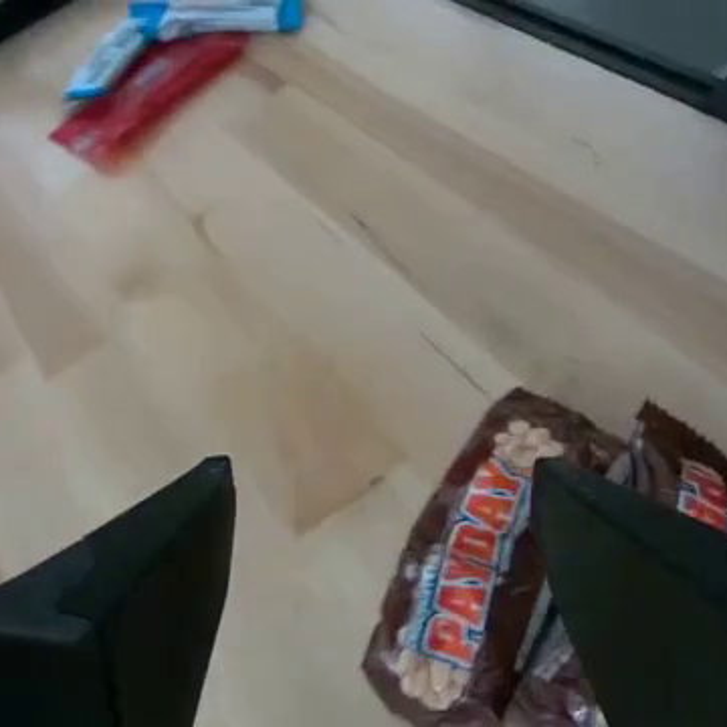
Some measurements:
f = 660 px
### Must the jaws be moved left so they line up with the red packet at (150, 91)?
Yes.

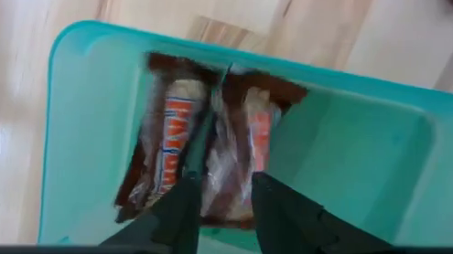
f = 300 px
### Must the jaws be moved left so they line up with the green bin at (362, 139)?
No.

